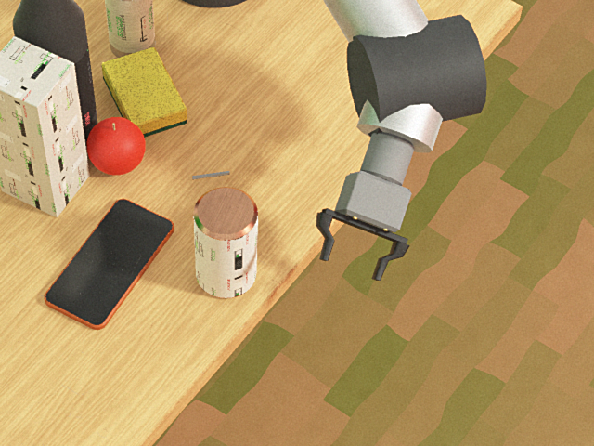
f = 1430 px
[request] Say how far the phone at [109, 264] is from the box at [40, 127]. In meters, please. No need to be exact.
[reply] About 0.2 metres
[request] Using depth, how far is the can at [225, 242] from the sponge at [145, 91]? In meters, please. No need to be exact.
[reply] About 0.3 metres
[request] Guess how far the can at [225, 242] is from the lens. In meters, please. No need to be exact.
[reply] About 1.4 metres
